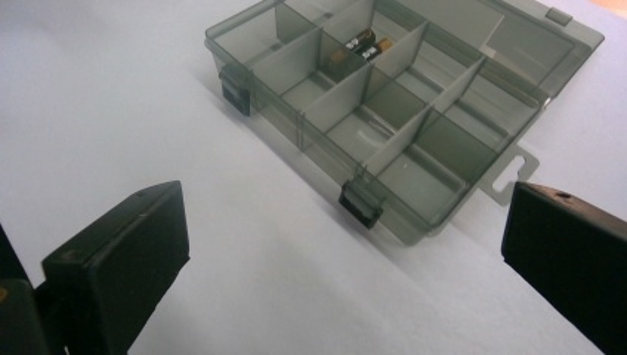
What's the distance to point 157,200 from the camera position (meters)?

0.077 meters

How far away does the box near 400,111 sit from the point where this was shot (meters)?

0.218 meters

Please report the distance between the lens and point 244,21. Measure in meters.

0.234 meters

is point 49,93 behind point 188,295 depth-wise
Reply YES or NO.

YES

Which is farther from the spot the photo was taken from, point 367,156 or point 172,61?

point 172,61

